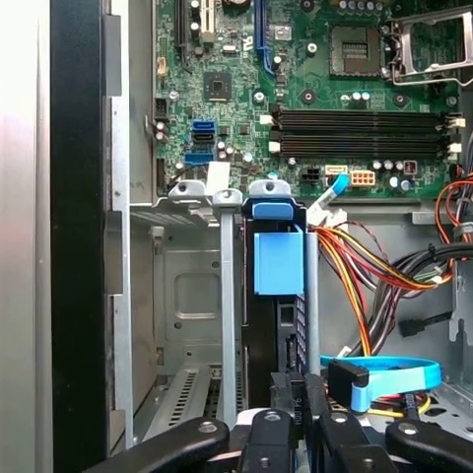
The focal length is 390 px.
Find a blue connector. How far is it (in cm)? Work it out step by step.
Position in the image: (193, 158)
Edges: (183, 158), (213, 158)
Apparent size = 213 - 183 = 30 px
True size ≈ 2.3 cm
Distance from the camera = focal length × true size / apparent size = 390 × 2.3 / 30 = 29.9 cm
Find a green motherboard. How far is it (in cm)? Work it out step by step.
Position in the image: (265, 69)
Edges: (155, 99), (457, 99)
Apparent size = 457 - 155 = 302 px
True size ≈ 24.4 cm
Distance from the camera = focal length × true size / apparent size = 390 × 24.4 / 302 = 31.5 cm
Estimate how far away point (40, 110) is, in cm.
31.5
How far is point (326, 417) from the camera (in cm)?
11.4
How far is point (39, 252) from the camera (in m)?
0.313
